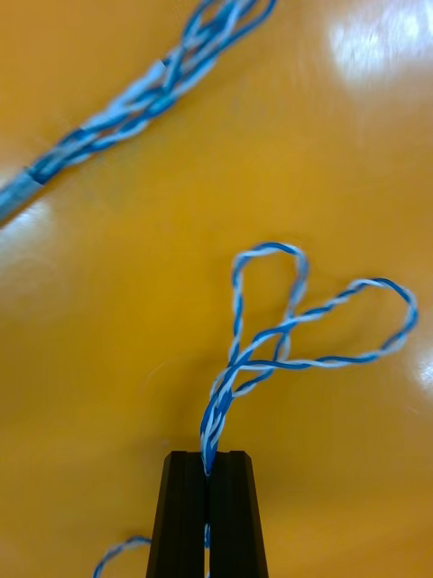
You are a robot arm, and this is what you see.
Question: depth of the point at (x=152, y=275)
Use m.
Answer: 0.095 m

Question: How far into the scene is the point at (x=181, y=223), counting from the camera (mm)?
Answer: 91 mm

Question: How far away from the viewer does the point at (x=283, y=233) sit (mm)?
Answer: 93 mm

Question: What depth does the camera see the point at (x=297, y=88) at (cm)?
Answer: 8.2 cm

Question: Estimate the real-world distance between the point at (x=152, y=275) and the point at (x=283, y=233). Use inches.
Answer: 1.4 in

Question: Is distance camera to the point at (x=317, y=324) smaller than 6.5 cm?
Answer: nope

